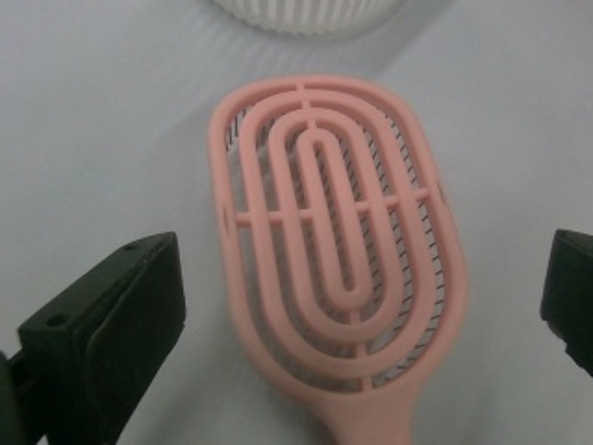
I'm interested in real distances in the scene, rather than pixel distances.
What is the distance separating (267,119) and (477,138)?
0.344 feet

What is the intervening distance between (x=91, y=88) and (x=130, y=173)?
0.04m

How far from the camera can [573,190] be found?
18.1cm

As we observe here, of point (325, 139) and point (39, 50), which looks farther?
point (39, 50)

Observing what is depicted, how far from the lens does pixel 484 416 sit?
0.14m

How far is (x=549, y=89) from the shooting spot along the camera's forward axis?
201 millimetres

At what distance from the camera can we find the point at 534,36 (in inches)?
8.37

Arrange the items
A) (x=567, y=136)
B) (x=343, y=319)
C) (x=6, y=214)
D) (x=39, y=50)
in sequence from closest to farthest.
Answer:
(x=343, y=319) < (x=6, y=214) < (x=39, y=50) < (x=567, y=136)

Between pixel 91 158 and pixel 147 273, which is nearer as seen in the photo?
pixel 147 273

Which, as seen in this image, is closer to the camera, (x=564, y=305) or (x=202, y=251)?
(x=564, y=305)

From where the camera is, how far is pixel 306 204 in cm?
12.9

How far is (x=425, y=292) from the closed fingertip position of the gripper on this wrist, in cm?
2.7

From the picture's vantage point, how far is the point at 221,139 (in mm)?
130

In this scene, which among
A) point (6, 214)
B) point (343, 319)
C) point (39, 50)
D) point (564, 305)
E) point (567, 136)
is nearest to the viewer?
point (564, 305)

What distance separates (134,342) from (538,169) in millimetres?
186

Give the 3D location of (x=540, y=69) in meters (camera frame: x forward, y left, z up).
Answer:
(0.204, -0.130, 0.081)

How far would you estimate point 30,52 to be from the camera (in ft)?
0.55

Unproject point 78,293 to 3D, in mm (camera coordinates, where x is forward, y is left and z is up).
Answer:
(69, 36, -12)

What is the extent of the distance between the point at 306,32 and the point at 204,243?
0.350ft

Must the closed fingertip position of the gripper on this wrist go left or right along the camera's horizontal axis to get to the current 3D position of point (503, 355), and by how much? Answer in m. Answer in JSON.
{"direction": "right", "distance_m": 0.063}

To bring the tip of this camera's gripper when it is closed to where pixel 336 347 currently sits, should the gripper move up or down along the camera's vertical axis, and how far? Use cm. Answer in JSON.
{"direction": "down", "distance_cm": 3.0}

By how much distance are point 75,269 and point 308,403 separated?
92mm

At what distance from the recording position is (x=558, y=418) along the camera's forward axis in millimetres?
145

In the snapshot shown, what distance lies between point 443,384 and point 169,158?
135 millimetres

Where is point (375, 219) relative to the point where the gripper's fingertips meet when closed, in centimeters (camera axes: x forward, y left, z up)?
(1.4, -0.7, 0.7)

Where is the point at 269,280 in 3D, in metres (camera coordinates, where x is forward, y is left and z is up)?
(0.115, 0.007, -0.017)

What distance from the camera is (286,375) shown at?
0.355ft
